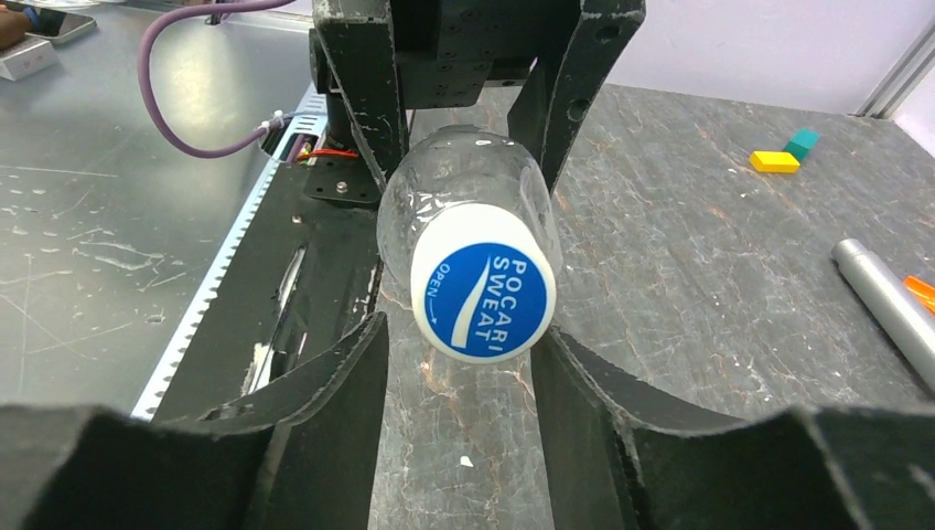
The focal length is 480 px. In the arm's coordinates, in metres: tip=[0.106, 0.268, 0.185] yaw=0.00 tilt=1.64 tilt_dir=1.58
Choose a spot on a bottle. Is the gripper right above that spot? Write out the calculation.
Bottle: pixel (465, 221)
Spot straight below the gripper: (421, 500)
Offset right in the image ~ -0.006 m, ignoring height (the point only appears right of the landing spot because of the viewpoint)
Offset up in the image ~ -0.018 m, ignoring height (the point only appears above the landing spot because of the viewpoint)
Image right, in the arm's axes = (cos(yaw), sin(yaw)) = (cos(0.00), sin(0.00)) = (1.000, 0.000)
Image up, in the arm's axes = (-sin(yaw), cos(yaw)) = (0.000, 1.000)
Move = offset right * image right + offset up * image up = -0.006 * (1.000, 0.000) + (-0.018) * (0.000, 1.000) = (-0.006, -0.018) m
Target = tip + move = (0.106, 0.268) + (-0.006, -0.018) = (0.100, 0.250) m
Length of the move = sqrt((-0.006)**2 + (-0.018)**2) = 0.019 m
Lined up (within 0.02 m)? 0.019 < 0.02, so yes
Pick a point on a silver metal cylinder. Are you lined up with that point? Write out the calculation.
Silver metal cylinder: pixel (901, 314)
Spot straight below the gripper: (421, 500)
Offset right in the image ~ 0.389 m
Offset up in the image ~ 0.150 m
Image right, in the arm's axes = (cos(yaw), sin(yaw)) = (cos(0.00), sin(0.00)) = (1.000, 0.000)
Image up, in the arm's axes = (-sin(yaw), cos(yaw)) = (0.000, 1.000)
Move = offset right * image right + offset up * image up = 0.389 * (1.000, 0.000) + 0.150 * (0.000, 1.000) = (0.389, 0.150) m
Target = tip + move = (0.106, 0.268) + (0.389, 0.150) = (0.495, 0.418) m
Length of the move = sqrt(0.389**2 + 0.150**2) = 0.417 m
Lined up (within 0.02 m)? 0.417 >= 0.02, so no
